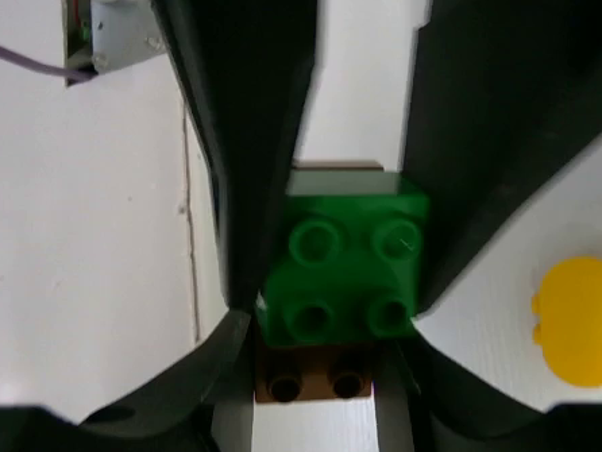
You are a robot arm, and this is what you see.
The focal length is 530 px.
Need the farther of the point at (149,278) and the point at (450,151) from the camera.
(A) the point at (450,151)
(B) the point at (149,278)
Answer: B
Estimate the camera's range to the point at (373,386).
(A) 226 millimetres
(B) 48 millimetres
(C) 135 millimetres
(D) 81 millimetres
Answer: C
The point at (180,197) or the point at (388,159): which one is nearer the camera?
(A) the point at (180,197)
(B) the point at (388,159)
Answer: B
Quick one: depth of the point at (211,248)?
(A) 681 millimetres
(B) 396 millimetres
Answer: B
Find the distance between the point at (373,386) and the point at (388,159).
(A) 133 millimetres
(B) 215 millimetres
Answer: B
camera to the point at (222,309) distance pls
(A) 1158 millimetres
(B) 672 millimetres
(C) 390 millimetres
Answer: C
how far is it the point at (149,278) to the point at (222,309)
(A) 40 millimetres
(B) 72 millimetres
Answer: B
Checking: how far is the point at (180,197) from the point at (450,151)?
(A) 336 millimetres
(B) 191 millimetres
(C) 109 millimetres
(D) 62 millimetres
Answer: A
